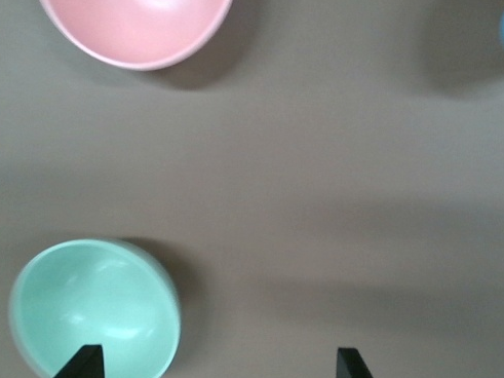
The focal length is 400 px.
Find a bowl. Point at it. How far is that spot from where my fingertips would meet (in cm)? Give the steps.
Where the fingertips would meet: pixel (223, 355), depth ≈ 16.4 cm
Bowl: pixel (143, 16), depth ≈ 29.4 cm
Ahead = object depth - fingertip depth = 29.4 - 16.4 = 13.0 cm
Right of the fingertips ≈ -6.9 cm
Down from the fingertips ≈ -20.5 cm
Total distance = sqrt(ahead^2 + right^2 + down^2) = sqrt(13.0^2 + (-6.9)^2 + (-20.5)^2) = 25.2 cm
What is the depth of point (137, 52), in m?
0.284
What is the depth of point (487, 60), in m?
0.294
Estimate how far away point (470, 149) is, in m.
0.308
